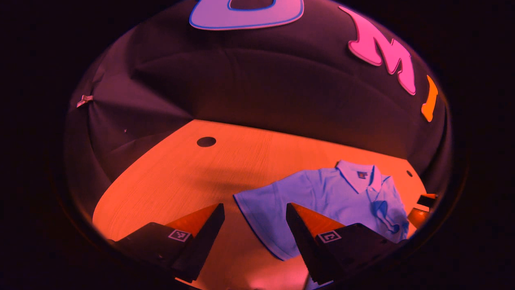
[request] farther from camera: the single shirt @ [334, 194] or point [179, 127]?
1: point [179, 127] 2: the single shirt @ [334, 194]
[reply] 1
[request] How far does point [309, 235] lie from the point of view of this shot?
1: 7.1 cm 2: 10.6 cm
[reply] 1
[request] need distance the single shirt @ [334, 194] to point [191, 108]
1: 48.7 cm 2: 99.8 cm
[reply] 1
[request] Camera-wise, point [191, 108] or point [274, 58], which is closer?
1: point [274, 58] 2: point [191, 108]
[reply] 1
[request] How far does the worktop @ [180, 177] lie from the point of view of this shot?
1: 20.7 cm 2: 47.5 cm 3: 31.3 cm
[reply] 1
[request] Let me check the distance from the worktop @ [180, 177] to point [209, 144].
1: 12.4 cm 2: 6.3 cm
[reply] 1
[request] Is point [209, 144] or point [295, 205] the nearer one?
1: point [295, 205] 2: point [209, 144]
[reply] 1
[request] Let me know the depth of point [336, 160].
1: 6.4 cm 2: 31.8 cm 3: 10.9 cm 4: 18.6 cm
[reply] 2
